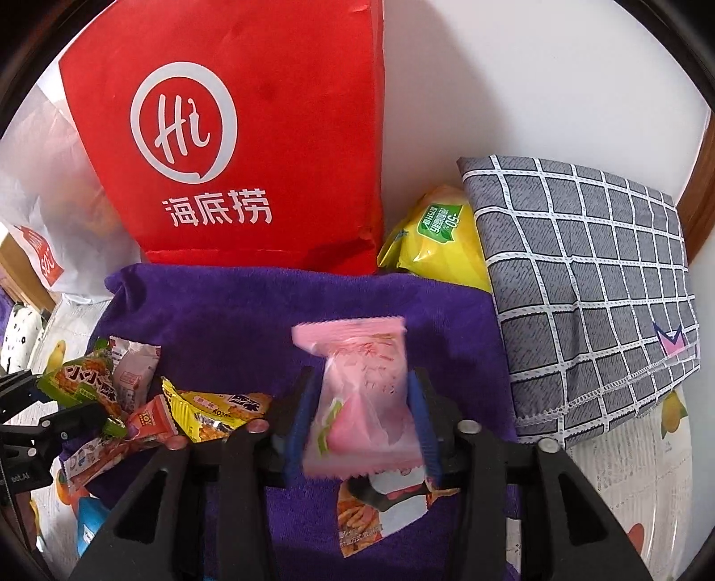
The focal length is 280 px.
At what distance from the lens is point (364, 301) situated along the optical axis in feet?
0.631

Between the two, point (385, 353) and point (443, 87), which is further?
point (443, 87)

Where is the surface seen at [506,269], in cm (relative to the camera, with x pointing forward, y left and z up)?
(16.5, -9.5, 2.3)

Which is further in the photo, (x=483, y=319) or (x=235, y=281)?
(x=235, y=281)

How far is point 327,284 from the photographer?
0.626 ft

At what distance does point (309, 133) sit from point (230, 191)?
0.210 feet

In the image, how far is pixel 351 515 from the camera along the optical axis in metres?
0.092

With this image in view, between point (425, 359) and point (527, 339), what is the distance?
68 mm

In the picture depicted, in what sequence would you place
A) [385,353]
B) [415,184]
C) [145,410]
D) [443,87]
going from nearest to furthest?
[385,353]
[145,410]
[443,87]
[415,184]

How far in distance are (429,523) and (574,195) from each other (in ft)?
0.902

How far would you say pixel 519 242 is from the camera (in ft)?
0.558

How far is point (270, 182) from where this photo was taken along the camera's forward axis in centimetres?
14.2

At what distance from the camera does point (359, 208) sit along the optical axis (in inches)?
6.24

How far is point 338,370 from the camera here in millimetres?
106

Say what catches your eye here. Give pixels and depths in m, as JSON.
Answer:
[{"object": "yellow packet", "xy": [214, 410], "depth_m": 0.096}, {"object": "pink snack packet", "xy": [362, 389], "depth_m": 0.099}, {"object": "red Haidilao bag", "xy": [250, 133], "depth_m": 0.116}]

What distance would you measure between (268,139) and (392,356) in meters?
0.125

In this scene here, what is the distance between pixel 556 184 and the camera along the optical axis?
179 mm

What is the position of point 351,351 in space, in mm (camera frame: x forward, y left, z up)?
(112, 5, -19)
